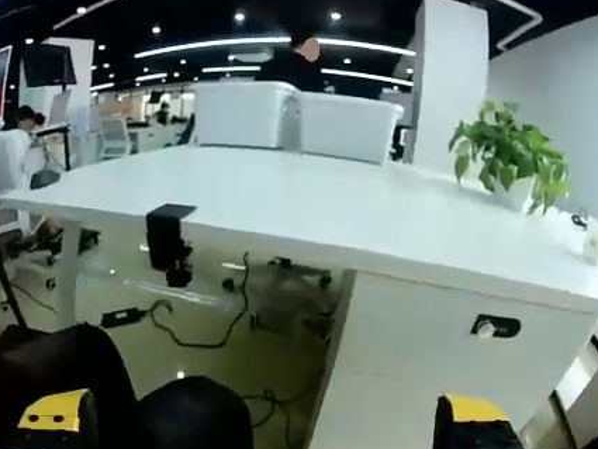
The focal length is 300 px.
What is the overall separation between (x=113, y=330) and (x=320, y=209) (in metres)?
1.169

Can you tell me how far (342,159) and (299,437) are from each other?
97.5 cm

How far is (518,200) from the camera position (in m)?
0.699

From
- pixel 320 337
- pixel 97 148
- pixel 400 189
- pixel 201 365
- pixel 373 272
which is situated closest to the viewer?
pixel 373 272

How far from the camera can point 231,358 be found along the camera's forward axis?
41.38 inches

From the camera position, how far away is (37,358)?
276mm

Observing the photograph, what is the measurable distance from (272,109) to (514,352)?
3.563 feet

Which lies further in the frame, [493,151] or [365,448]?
[493,151]

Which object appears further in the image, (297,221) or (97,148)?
(97,148)

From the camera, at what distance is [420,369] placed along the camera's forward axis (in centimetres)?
33.2

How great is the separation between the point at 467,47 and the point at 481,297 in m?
3.362

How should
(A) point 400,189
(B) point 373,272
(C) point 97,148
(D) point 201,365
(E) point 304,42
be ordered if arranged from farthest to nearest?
(C) point 97,148
(E) point 304,42
(D) point 201,365
(A) point 400,189
(B) point 373,272

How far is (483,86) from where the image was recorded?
252.4 cm

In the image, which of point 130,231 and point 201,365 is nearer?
point 130,231

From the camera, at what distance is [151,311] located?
4.078ft

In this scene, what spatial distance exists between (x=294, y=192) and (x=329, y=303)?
1.065 meters

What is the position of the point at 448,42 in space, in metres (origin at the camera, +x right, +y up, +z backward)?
(1.622, 1.965, -2.445)

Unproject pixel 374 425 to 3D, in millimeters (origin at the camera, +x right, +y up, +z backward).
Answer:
(129, -310, -379)

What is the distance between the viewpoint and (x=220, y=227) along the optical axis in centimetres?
32.4

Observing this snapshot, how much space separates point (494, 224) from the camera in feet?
1.612

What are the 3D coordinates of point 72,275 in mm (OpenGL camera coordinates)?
(-707, -142, -723)

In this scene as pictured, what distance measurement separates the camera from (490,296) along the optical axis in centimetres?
28.5

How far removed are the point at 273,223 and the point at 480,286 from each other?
25.2cm
